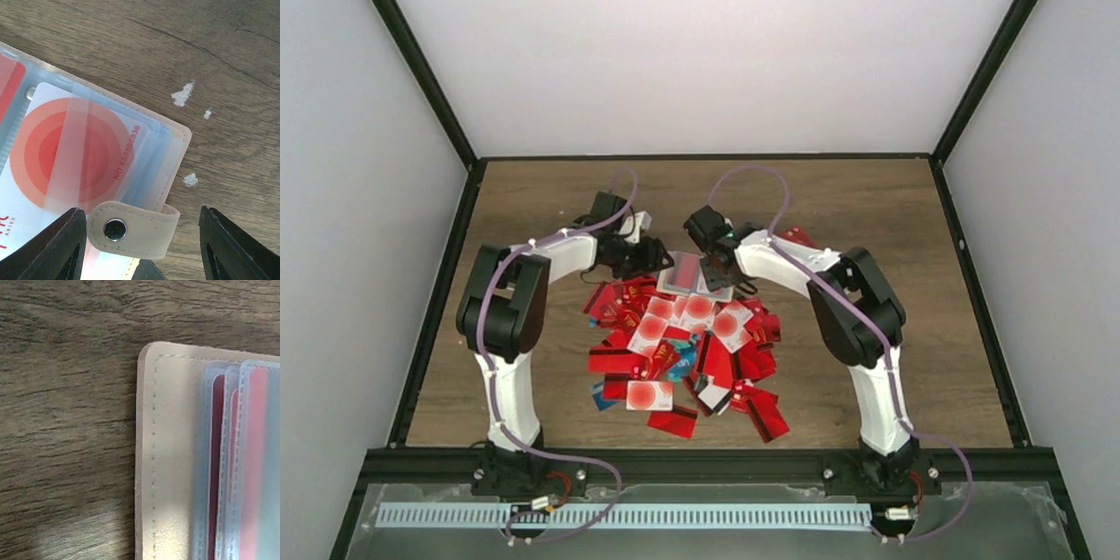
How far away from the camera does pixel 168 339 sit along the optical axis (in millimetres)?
114

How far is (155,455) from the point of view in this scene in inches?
4.22

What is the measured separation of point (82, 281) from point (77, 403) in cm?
2.7

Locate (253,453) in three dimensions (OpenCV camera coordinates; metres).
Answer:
(0.028, 0.008, 0.108)

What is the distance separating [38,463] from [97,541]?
0.024 m

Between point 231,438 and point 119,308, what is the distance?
0.040m

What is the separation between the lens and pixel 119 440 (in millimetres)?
109

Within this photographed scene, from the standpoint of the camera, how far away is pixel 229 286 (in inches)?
4.78

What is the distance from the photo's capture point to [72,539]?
10.5 cm

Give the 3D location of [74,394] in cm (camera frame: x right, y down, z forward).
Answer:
(-1.4, -0.6, 10.3)

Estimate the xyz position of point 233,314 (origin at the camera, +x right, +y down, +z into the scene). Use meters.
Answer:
(0.026, -0.029, 0.122)

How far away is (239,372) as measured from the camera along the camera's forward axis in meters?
0.105

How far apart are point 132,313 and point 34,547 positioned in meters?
0.058

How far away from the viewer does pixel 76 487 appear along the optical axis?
0.344 ft

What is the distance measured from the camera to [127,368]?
0.109m

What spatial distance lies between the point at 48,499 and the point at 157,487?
0.082ft

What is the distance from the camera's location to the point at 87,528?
4.20 inches
